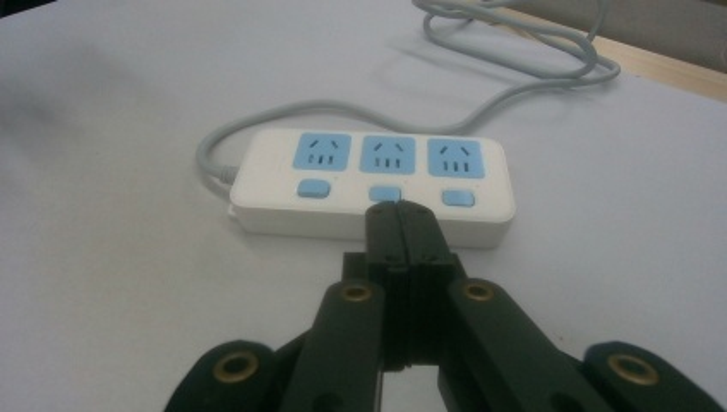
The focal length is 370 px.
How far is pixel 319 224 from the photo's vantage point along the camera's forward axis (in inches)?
8.66

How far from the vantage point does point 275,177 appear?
8.96 inches

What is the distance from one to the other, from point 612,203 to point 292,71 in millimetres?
287

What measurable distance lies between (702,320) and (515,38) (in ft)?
0.986

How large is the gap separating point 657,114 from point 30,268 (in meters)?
0.468

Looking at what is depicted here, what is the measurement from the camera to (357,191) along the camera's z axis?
21.9 centimetres

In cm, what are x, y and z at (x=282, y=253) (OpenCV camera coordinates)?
(-4.9, 2.9, 22.8)

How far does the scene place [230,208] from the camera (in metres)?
0.244

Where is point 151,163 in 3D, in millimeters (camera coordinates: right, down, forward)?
(-159, -31, 279)

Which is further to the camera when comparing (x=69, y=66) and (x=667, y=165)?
(x=69, y=66)

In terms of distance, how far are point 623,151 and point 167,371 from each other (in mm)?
334

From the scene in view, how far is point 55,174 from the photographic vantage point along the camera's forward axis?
0.275 metres

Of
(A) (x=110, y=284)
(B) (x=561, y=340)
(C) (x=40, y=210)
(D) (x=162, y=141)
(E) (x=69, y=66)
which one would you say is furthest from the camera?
(E) (x=69, y=66)

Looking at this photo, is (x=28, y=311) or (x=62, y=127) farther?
(x=62, y=127)

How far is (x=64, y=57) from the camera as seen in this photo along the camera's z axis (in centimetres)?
37.8

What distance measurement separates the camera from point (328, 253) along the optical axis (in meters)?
0.227

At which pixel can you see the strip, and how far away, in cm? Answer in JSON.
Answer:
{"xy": [372, 182], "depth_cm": 22.3}

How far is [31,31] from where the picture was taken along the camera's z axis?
0.411m
